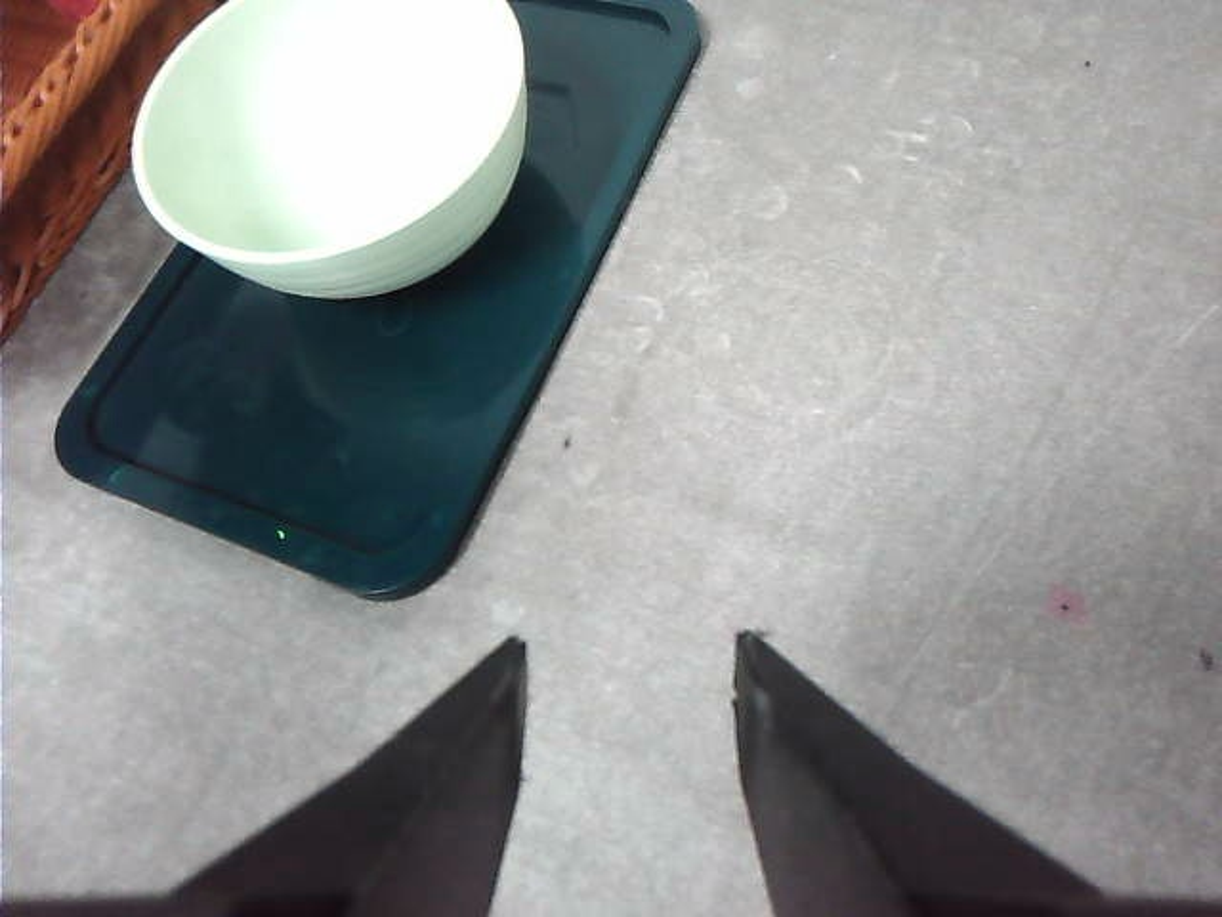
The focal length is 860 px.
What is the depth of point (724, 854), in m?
0.234
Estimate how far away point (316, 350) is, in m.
0.316
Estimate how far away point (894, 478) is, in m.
0.269
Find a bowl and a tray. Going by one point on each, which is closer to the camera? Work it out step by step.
Bowl: pixel (329, 144), depth ~ 33.2 cm
Tray: pixel (333, 438), depth ~ 29.9 cm
Comparison: 29.9 < 33.2
Answer: tray
